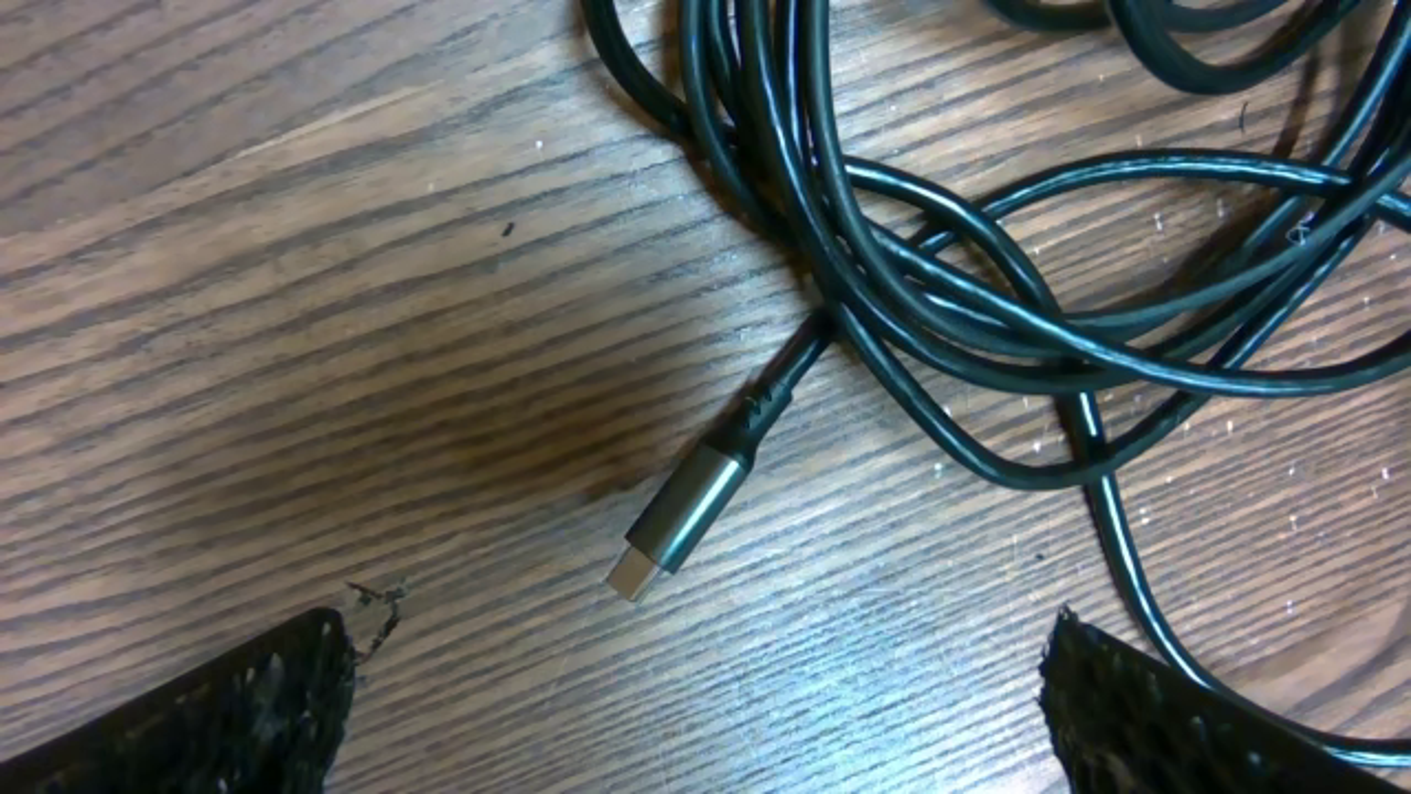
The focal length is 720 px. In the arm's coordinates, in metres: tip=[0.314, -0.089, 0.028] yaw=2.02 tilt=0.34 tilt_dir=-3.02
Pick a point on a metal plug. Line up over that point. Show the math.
Metal plug: at (686, 512)
Spot straight below the gripper: (679, 552)
Offset right in the image ≈ 0.000 m
Offset up in the image ≈ 0.013 m
Image right, in the arm's axes = (cos(yaw), sin(yaw)) = (cos(2.02), sin(2.02)) = (-0.434, 0.901)
Image up, in the arm's axes = (-sin(yaw), cos(yaw)) = (-0.901, -0.434)
Move = offset right · image right + offset up · image up = 0.000 · (-0.434, 0.901) + 0.013 · (-0.901, -0.434) = (-0.012, -0.006) m
Target = tip + move = (0.314, -0.089) + (-0.012, -0.006) = (0.302, -0.095) m
Distance to move = √((-0.012)² + (-0.006)²) = 0.013 m
Lined up to begin with (within 0.02 m)? 0.013 < 0.02, so yes
